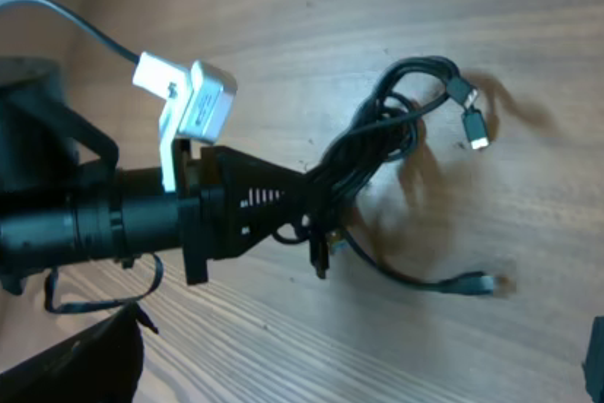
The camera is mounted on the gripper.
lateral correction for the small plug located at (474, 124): Right
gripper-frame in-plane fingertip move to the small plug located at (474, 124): 7.3 centimetres right; 4.5 centimetres down
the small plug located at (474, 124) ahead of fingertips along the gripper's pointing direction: 25.5 centimetres
